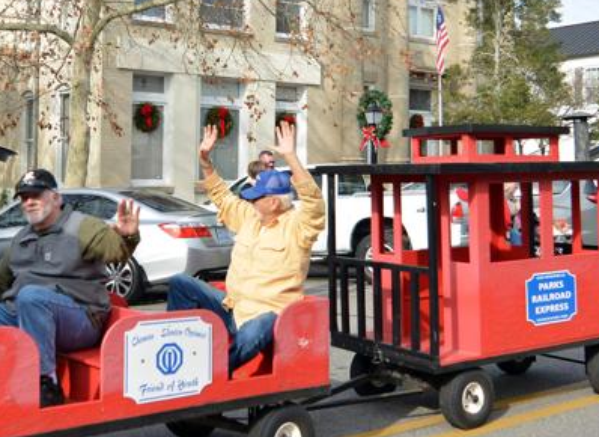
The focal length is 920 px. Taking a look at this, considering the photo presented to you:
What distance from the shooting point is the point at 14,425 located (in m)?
3.96

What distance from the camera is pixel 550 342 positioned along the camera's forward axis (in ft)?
20.6

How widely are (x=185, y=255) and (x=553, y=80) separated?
16.5m

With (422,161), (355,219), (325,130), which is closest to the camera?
(422,161)

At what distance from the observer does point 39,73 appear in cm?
1703

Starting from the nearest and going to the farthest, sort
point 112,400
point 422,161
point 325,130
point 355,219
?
point 112,400 → point 422,161 → point 355,219 → point 325,130

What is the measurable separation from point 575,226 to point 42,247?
13.4 ft

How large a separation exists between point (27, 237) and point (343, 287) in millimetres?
2481

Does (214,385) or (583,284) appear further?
(583,284)

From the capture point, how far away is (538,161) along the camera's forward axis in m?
6.11

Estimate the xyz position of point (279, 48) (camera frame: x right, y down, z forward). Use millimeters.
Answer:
(-515, -4278, 23571)

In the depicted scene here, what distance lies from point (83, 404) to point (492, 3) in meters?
22.7

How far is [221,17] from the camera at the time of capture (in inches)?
811

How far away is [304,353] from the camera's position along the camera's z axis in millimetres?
4948

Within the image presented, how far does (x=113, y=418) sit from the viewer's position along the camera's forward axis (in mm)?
4269

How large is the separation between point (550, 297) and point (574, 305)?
0.90 ft

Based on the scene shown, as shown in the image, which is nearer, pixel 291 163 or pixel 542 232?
pixel 291 163

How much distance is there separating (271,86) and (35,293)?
18904 mm

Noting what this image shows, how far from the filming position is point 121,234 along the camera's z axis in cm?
488

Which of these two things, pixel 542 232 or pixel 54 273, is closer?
pixel 54 273

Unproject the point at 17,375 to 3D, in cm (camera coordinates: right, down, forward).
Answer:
(-123, 68, 397)

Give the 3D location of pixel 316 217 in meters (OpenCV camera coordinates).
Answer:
(0.10, 0.00, 5.16)

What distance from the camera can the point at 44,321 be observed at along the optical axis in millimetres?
4285
